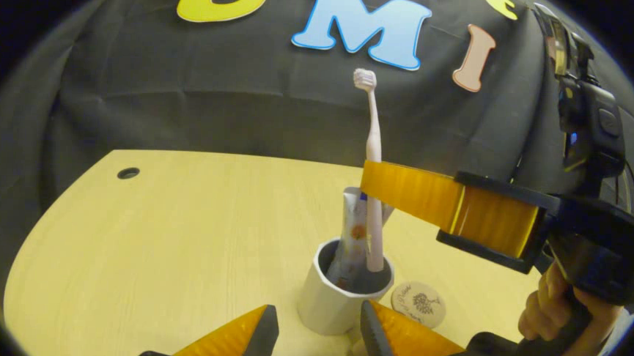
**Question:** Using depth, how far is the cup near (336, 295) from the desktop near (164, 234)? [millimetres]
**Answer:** 316mm

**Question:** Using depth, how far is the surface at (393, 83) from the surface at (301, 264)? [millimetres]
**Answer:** 642mm

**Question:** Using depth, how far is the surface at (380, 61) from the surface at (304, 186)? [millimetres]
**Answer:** 490mm

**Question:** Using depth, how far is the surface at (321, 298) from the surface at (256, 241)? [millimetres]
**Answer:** 195mm

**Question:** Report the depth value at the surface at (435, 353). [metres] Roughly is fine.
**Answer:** 0.07m

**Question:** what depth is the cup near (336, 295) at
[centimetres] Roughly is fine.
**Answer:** 19cm

